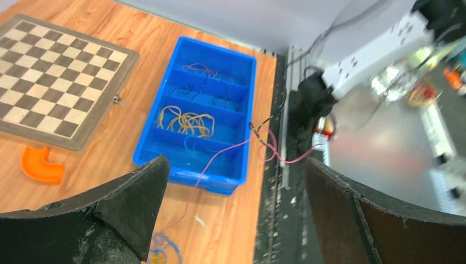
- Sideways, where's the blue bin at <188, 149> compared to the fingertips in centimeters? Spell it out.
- ten centimetres to the left
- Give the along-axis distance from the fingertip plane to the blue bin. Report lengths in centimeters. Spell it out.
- twenty-one centimetres
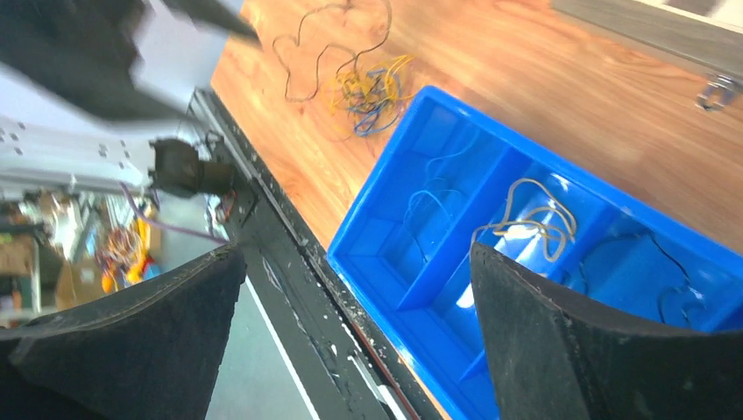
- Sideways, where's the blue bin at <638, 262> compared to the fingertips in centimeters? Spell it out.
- twenty-one centimetres to the right
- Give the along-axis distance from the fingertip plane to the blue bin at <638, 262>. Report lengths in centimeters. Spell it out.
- seven centimetres
